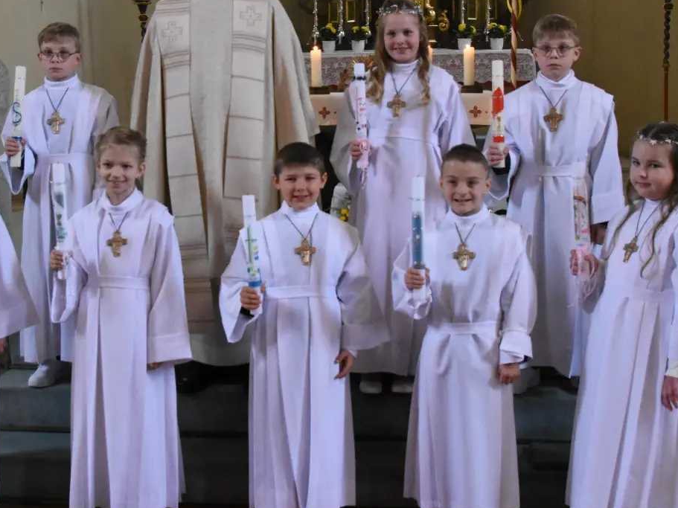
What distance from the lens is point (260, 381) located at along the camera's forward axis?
381 cm

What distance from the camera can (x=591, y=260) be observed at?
3645mm

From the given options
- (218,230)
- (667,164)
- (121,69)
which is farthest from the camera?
(121,69)

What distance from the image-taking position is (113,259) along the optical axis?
3760 mm

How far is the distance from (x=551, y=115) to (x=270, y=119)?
110cm

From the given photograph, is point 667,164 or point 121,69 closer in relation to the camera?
point 667,164

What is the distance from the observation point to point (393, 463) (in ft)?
13.6

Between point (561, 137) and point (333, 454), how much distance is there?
1.52 meters

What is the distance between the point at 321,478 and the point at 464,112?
5.10 feet

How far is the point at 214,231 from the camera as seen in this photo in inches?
169

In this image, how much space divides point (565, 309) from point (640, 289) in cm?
73

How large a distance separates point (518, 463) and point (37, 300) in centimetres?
205

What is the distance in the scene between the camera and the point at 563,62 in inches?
165

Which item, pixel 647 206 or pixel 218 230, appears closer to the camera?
pixel 647 206

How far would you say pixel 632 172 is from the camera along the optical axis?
11.8ft

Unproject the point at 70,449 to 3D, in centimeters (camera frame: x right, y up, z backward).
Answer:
(-105, -77, -423)

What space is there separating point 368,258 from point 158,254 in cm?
91

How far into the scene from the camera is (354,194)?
4.40 meters

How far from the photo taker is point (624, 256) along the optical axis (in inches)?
143

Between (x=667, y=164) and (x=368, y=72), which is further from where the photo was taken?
(x=368, y=72)

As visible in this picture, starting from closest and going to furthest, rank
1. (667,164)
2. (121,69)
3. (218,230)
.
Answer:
(667,164) < (218,230) < (121,69)

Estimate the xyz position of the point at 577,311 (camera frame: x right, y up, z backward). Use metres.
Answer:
(0.91, -0.22, -4.23)

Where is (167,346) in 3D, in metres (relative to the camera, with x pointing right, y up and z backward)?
(-0.59, -0.32, -3.75)
